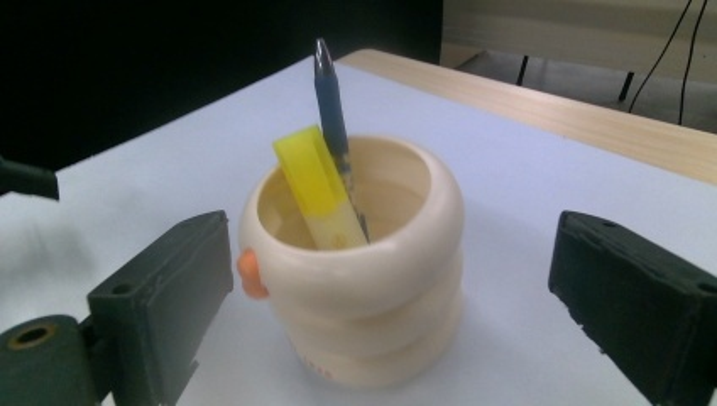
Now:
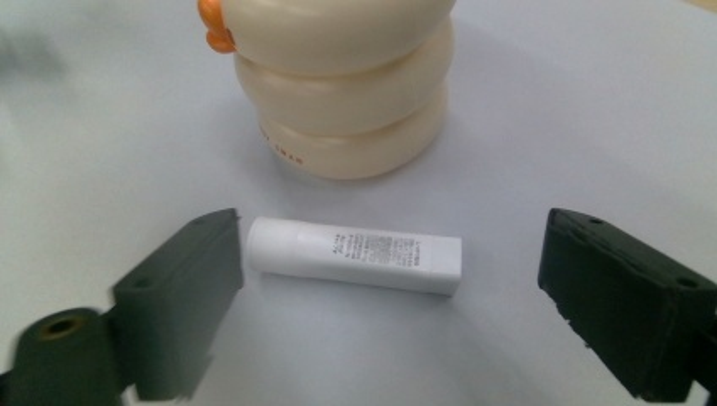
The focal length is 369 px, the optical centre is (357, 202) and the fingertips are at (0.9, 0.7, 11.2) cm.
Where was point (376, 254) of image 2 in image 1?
out of view
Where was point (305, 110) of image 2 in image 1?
[334, 340]
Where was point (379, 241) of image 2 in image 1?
out of view
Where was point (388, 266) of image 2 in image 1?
out of view
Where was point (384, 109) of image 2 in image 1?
[409, 332]
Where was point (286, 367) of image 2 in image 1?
out of view
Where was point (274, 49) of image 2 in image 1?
[304, 302]
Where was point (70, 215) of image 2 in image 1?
out of view
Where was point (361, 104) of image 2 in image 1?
[386, 333]
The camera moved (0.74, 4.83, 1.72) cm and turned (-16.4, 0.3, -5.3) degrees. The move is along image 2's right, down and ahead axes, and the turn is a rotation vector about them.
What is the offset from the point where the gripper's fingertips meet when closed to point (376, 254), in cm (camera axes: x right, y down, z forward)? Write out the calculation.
Match in image 1: out of view, so can't triangulate
Estimated depth ≈ 14.6 cm
Right of the camera = (x − centre x) × depth / focal length = (376 − 357) × 14.6 / 369 = 0.8 cm
Down from the camera = (y − centre y) × depth / focal length = (254 − 202) × 14.6 / 369 = 2.1 cm
Offset = (right, down, depth) − fingertips = (0.8, 2.1, 14.6) − (0.9, 0.7, 11.2) = (-0.1, 1.4, 3.4) cm
Between the fingers? no
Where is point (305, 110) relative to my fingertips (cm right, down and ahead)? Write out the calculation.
Match in image 1: (334, 340)
Lens distortion: small
Corrected for the turn = (334, 340) rotated by (16.4, -0.3, 5.3) degrees = (326, 226)
Shift in y = 226 − 110 = 116 px
Pixels from centre = 226 − 202 = 24 px
Depth = (focal length × move down − pixels from centre × move ahead) / shift = (369 × 4.83 − 24 × 1.72) / 116 = (1782.27 − 41.28) / 116 = 1740.99 / 116 = 15.0 cm
Right of the camera = (x − centre x) × depth / focal length = (305 − 357) × 15.0 / 369 = -2.1 cm
Down from the camera = (y − centre y) × depth / focal length = (110 − 202) × 15.0 / 369 = -3.7 cm
Offset = (right, down, depth) − fingertips = (-2.1, -3.7, 15.0) − (0.9, 0.7, 11.2) = (-3.0, -4.4, 3.8) cm
Between the fingers? no
